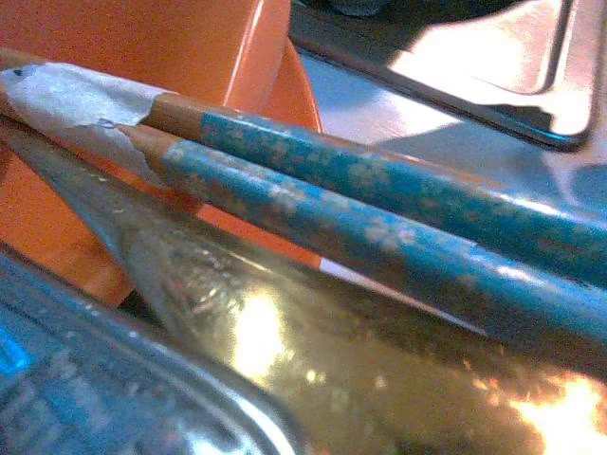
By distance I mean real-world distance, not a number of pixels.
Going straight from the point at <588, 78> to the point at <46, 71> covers 23.9 cm.
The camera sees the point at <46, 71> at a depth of 8.9 cm.
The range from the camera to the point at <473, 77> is 18.9 cm.
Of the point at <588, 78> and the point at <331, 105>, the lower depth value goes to the point at <331, 105>.
